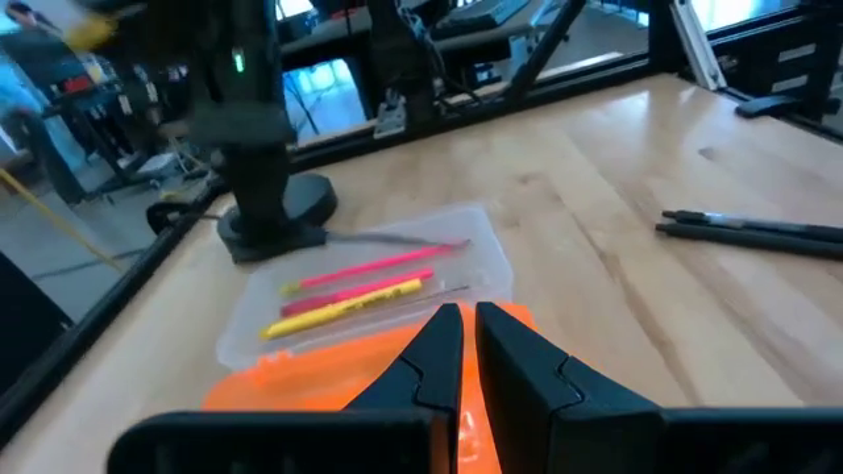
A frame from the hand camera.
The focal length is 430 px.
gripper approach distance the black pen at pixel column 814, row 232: 0.173 m
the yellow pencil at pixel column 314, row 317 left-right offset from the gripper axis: left: 0.101 m
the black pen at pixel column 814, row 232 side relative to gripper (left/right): right
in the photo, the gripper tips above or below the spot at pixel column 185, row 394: above
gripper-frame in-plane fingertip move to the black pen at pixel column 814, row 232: right: 0.251 m and down: 0.036 m
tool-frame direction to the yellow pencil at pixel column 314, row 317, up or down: down
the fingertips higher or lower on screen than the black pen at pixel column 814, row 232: lower
